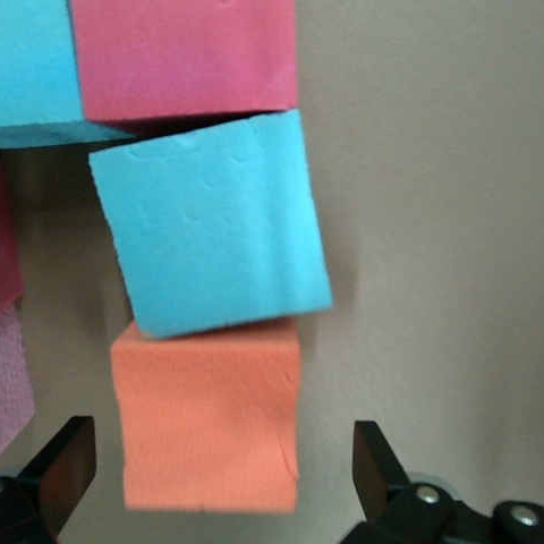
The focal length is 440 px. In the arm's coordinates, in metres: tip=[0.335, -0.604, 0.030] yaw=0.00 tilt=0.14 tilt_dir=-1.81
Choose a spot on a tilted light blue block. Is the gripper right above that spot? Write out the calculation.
Tilted light blue block: pixel (210, 228)
Going straight down, the gripper lands at: (225, 442)
Error right in the image ≈ 0.000 m
Error up in the image ≈ 0.082 m
Image right, in the arm's axes = (cos(yaw), sin(yaw)) = (cos(0.00), sin(0.00)) = (1.000, 0.000)
Image up, in the arm's axes = (-sin(yaw), cos(yaw)) = (0.000, 1.000)
Move = error right * image right + error up * image up = 0.000 * (1.000, 0.000) + 0.082 * (0.000, 1.000) = (0.000, 0.082) m
New position = tip + move = (0.335, -0.604) + (0.000, 0.082) = (0.335, -0.522) m
Length of the move = sqrt(0.000^2 + 0.082^2) = 0.082 m
Lined up (within 0.02 m)? 0.082 >= 0.02, so no
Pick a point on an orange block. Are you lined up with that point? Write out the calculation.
Orange block: pixel (207, 414)
Going straight down, the gripper lands at: (225, 442)
Error right in the image ≈ -0.002 m
Error up in the image ≈ 0.025 m
Image right, in the arm's axes = (cos(yaw), sin(yaw)) = (cos(0.00), sin(0.00)) = (1.000, 0.000)
Image up, in the arm's axes = (-sin(yaw), cos(yaw)) = (0.000, 1.000)
Move = error right * image right + error up * image up = -0.002 * (1.000, 0.000) + 0.025 * (0.000, 1.000) = (-0.002, 0.025) m
New position = tip + move = (0.335, -0.604) + (-0.002, 0.025) = (0.333, -0.579) m
Length of the move = sqrt((-0.002)^2 + 0.025^2) = 0.025 m
Lined up (within 0.02 m)? 0.025 >= 0.02, so no
